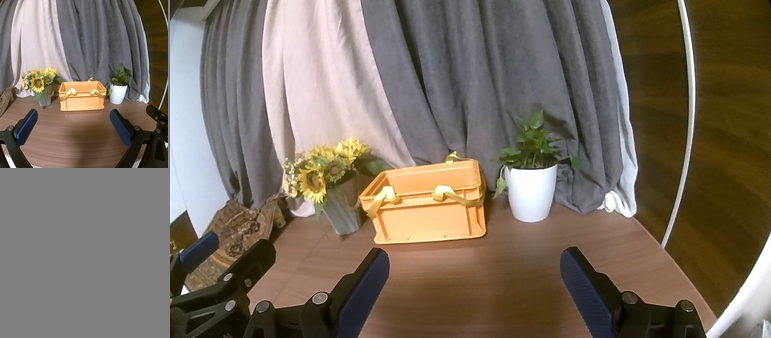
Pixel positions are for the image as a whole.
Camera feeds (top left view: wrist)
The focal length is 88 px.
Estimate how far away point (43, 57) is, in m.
0.637
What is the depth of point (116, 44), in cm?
55.2
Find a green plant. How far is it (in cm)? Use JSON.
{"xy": [118, 92], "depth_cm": 54.9}
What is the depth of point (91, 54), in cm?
62.9
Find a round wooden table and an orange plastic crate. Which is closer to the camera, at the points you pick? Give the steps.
Round wooden table: pixel (72, 131), depth ≈ 39.0 cm
Orange plastic crate: pixel (82, 100), depth ≈ 52.8 cm
Comparison: 39.0 < 52.8
Closer to the camera: round wooden table
